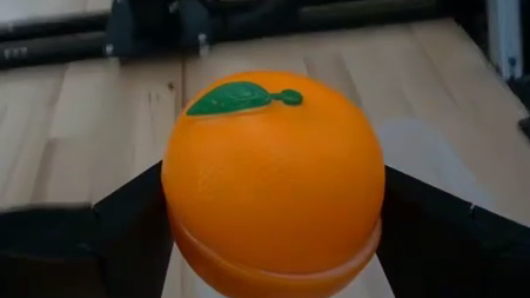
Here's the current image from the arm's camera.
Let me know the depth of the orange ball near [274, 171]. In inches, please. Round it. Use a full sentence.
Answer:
In this image, the depth of the orange ball near [274, 171] is roughly 3 in.
